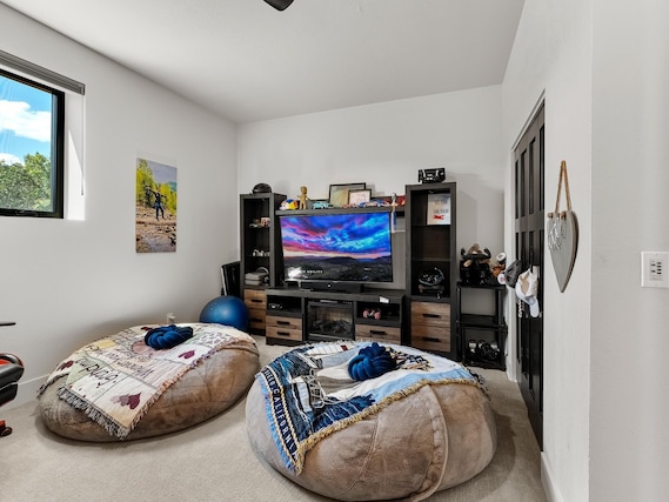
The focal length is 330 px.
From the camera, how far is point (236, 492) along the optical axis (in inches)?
63.5

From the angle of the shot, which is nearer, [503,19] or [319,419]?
[319,419]

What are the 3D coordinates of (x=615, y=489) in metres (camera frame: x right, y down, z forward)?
(0.95, 0.81, 1.06)

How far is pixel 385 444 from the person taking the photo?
1534 mm

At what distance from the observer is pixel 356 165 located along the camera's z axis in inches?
157

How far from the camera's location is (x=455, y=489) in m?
1.58

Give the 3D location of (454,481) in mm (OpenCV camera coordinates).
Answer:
(592, 1132, 1571)

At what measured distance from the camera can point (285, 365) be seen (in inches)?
90.9

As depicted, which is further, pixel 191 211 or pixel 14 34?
pixel 191 211

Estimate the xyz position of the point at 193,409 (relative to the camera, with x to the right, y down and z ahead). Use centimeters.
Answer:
(-91, 103, 217)

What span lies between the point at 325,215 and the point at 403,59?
1723mm

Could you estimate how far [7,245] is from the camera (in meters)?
2.48

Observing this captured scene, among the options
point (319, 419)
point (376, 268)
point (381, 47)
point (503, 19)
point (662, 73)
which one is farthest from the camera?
point (376, 268)

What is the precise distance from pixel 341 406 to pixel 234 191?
3686mm

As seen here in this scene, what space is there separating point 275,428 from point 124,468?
0.86m

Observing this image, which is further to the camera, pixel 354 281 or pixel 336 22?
pixel 354 281

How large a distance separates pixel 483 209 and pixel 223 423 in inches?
122

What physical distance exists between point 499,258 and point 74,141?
4.03 metres

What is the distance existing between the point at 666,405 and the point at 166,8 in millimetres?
3436

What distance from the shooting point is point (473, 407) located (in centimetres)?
176

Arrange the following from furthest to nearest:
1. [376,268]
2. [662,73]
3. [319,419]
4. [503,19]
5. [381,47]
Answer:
[376,268], [381,47], [503,19], [319,419], [662,73]

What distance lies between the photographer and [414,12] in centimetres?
230

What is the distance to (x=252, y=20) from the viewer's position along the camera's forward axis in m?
2.45
